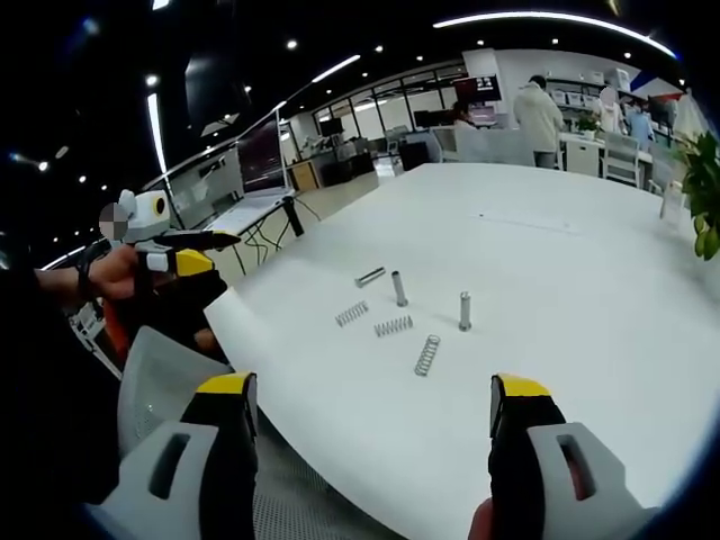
Operator: is the surface at (402, 123) nearer to camera compared to the surface at (538, 111)
Return JSON.
Robot: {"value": false}
Operator: Taking the surface at (404, 444) as the closer one, how much farther is the surface at (254, 339)? Report lengths in m. Return JSON.
Robot: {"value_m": 0.189}
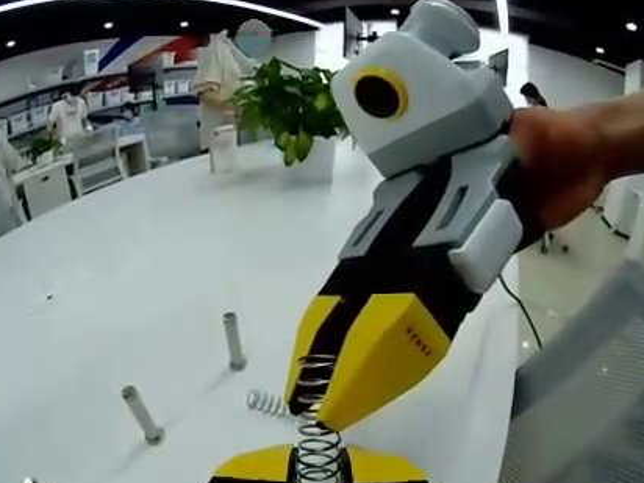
Operator: is the surface at (72, 199) nearer to camera compared to the surface at (166, 318)
Return JSON.
Robot: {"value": false}
Operator: Taking the surface at (122, 279) as the closer one, how much farther is the surface at (486, 35)? Report lengths in m. Return JSON.
Robot: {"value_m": 3.692}
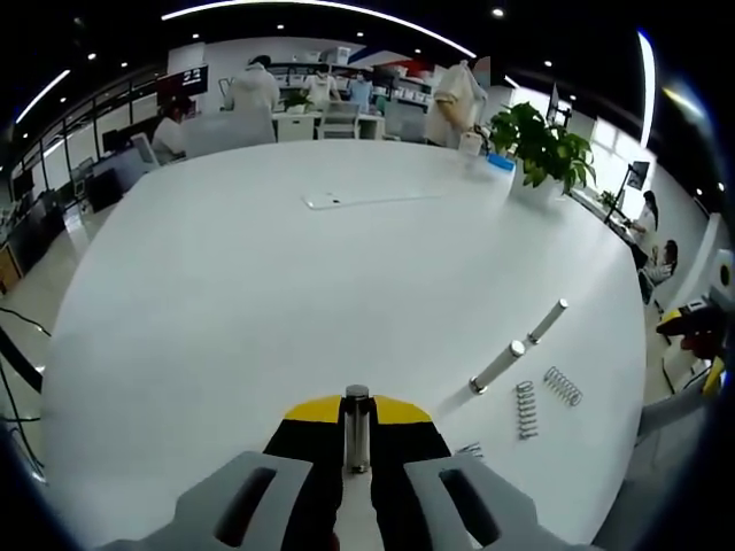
Operator: is the surface at (223, 181) nearer to camera compared to the surface at (394, 380)
Return JSON.
Robot: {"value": false}
Operator: Taking the surface at (379, 327) as the closer one, how much farther is the surface at (213, 235)? Report lengths in m. Return JSON.
Robot: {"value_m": 0.073}
